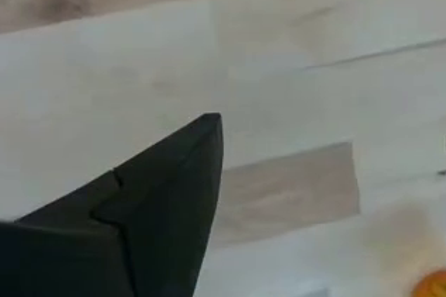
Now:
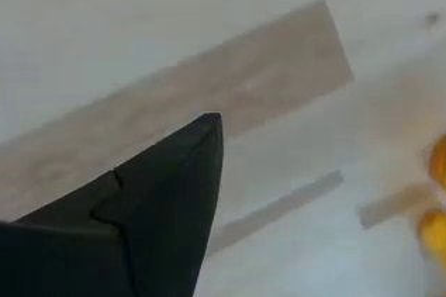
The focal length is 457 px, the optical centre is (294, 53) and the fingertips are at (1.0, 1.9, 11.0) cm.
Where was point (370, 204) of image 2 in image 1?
out of view
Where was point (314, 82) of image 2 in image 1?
[324, 210]
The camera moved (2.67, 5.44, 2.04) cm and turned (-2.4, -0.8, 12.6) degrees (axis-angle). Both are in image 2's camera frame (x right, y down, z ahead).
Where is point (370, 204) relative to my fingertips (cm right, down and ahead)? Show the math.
Match in image 1: out of view, so can't triangulate
Depth by eye: about 25.6 cm
Right of the camera = (x - centre x) * depth / focal length = (370 - 294) * 25.6 / 457 = 4.3 cm
Down from the camera = (y - centre y) * depth / focal length = (204 - 53) * 25.6 / 457 = 8.5 cm
From the fingertips = (right, down, depth) - fingertips = (4.3, 8.5, 25.6) - (1.0, 1.9, 11.0) = (3.3, 6.6, 14.6) cm
Between the fingers? no
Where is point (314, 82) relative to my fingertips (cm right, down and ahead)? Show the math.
Match in image 1: (324, 210)
Lens distortion: small
With the camera's turn undone = (324, 210) rotated by (2.4, 0.8, -12.6) degrees = (361, 178)
Shift in y = 178 - 82 = 96 px
Pixels from centre = 178 - 53 = 125 px
Depth = (focal length * move down - pixels from centre * move ahead) / shift = (457 * 5.44 - 125 * 2.04) / 96 = (2486.08 - 255) / 96 = 2231.08 / 96 = 23.2 cm
Right of the camera = (x - centre x) * depth / focal length = (314 - 294) * 23.2 / 457 = 1.0 cm
Down from the camera = (y - centre y) * depth / focal length = (82 - 53) * 23.2 / 457 = 1.5 cm
From the fingertips = (right, down, depth) - fingertips = (1.0, 1.5, 23.2) - (1.0, 1.9, 11.0) = (0.0, -0.4, 12.2) cm
Between the fingers? no
